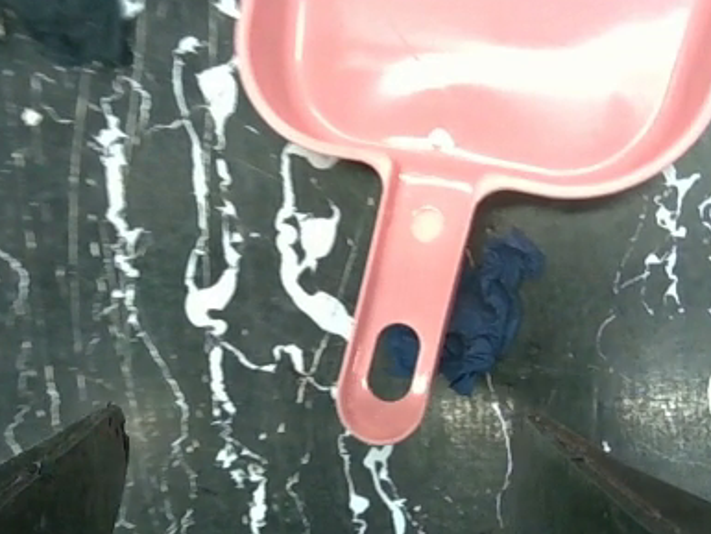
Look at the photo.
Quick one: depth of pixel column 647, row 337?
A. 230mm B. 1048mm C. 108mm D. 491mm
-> A. 230mm
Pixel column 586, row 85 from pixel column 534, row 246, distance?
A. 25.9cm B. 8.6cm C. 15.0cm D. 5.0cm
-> D. 5.0cm
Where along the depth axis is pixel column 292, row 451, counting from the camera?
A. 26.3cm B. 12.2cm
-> A. 26.3cm
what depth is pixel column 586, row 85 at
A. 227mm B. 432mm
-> A. 227mm
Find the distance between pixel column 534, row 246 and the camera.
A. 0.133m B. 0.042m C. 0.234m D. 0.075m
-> C. 0.234m
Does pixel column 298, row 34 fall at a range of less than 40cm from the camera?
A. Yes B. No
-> A. Yes
